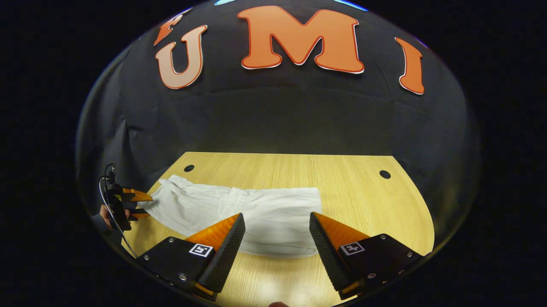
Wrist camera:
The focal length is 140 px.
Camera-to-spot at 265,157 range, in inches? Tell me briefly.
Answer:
It's roughly 23.1in from the lens.
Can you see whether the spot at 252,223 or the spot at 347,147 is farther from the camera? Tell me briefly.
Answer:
The spot at 347,147 is the more distant one.
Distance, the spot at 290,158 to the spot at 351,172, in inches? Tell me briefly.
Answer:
About 10.1in apart.
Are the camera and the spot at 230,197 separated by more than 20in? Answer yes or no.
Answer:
no
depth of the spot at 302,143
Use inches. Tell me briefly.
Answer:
Looks like 20.9in.
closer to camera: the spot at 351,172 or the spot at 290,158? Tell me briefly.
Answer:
That's the spot at 351,172.
